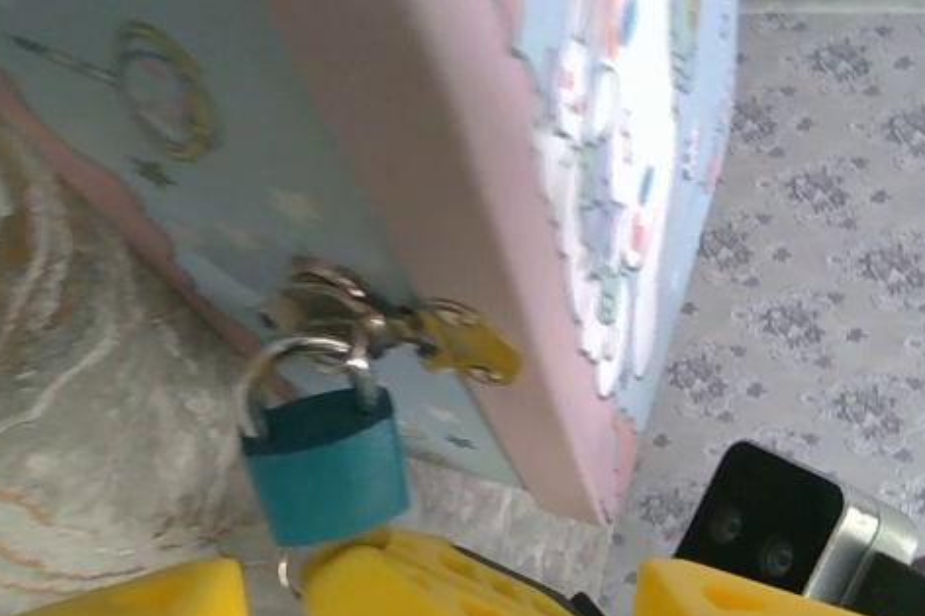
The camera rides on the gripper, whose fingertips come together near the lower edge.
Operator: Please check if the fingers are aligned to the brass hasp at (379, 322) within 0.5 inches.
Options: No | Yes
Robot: No
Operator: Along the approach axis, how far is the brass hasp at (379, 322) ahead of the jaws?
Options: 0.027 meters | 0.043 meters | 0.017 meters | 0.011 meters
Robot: 0.027 meters
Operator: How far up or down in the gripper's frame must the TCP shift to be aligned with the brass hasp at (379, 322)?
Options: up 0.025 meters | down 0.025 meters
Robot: up 0.025 meters
